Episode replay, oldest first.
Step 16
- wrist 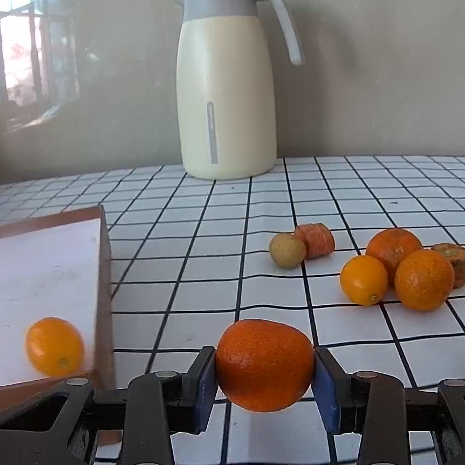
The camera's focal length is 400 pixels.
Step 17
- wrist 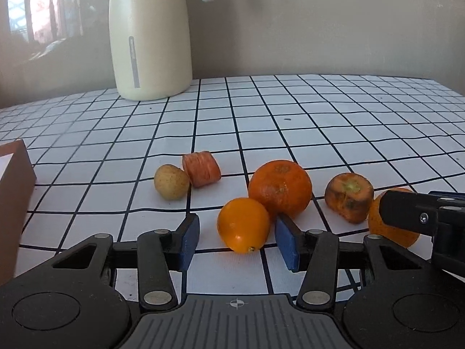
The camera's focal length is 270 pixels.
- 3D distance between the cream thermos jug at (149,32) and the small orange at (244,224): 0.331 meters
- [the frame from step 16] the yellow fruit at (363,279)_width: 0.032 meters
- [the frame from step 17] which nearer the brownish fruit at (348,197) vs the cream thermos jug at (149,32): the brownish fruit
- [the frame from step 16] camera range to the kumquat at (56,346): 0.190 meters
